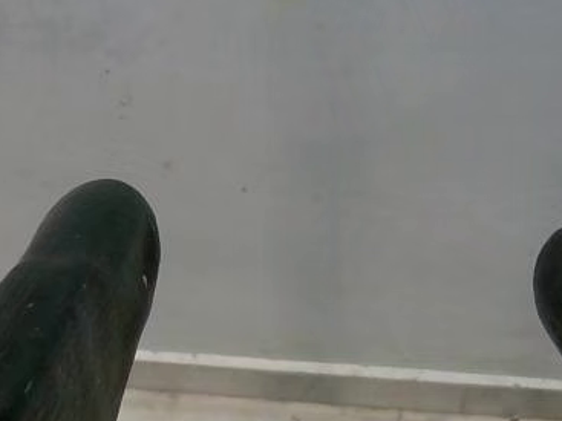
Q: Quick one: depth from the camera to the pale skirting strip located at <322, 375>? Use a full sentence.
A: The depth of the pale skirting strip located at <322, 375> is 35.9in.
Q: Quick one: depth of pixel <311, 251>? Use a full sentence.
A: The depth of pixel <311, 251> is 30.9in.
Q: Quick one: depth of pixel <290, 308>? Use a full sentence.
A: The depth of pixel <290, 308> is 33.4in.
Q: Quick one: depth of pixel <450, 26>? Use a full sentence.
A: The depth of pixel <450, 26> is 22.5in.
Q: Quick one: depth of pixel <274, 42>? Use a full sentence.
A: The depth of pixel <274, 42> is 24.0in.
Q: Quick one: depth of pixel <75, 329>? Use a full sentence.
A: The depth of pixel <75, 329> is 2.7in.
